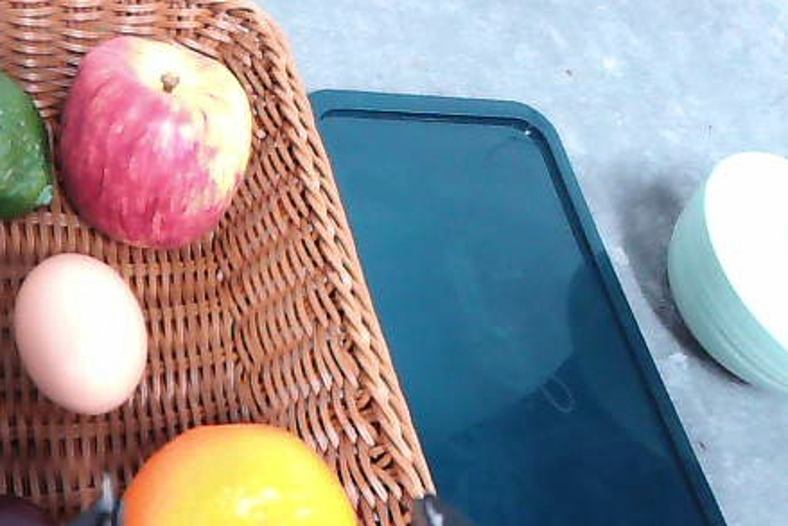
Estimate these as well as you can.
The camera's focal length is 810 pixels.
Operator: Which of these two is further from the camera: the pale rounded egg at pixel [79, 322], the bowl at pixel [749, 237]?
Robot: the bowl
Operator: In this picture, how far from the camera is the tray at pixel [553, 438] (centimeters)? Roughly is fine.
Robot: 38 centimeters
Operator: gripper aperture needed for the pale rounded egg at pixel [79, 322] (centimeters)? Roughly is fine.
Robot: 4 centimeters
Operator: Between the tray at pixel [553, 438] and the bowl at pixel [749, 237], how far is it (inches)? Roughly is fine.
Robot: 9 inches
